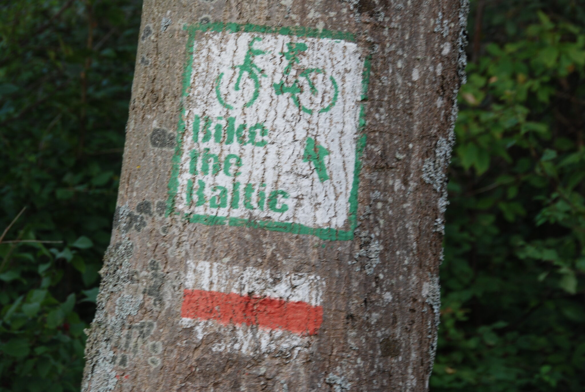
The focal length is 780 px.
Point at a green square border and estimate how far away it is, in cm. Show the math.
Location: (180, 131)
Edges: (242, 25), (291, 232)
Apparent span = sqrt((291 - 242)^2 + (232 - 25)^2) = 213 px
True span ≈ 20.5 cm
Distance from the camera = focal length * true span / apparent span = 780 * 20.5 / 213 = 75.1 cm
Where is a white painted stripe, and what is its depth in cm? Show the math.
Location: (254, 281)
Edges: (186, 273), (323, 290)
Apparent span = sqrt((323 - 186)^2 + (290 - 273)^2) = 138 px
True span ≈ 13.1 cm
Distance from the camera = focal length * true span / apparent span = 780 * 13.1 / 138 = 74.0 cm
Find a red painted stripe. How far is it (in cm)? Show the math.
Location: (252, 311)
Edges: (183, 302), (322, 319)
Apparent span = sqrt((322 - 183)^2 + (319 - 302)^2) = 140 px
True span ≈ 13.4 cm
Distance from the camera = focal length * true span / apparent span = 780 * 13.4 / 140 = 74.7 cm
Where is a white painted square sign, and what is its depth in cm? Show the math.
Location: (270, 131)
Edges: (266, 27), (274, 230)
Apparent span = sqrt((274 - 266)^2 + (230 - 27)^2) = 203 px
True span ≈ 19.4 cm
Distance from the camera = focal length * true span / apparent span = 780 * 19.4 / 203 = 74.5 cm
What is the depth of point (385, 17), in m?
0.752
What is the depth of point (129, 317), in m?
0.767
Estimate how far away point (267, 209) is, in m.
0.738
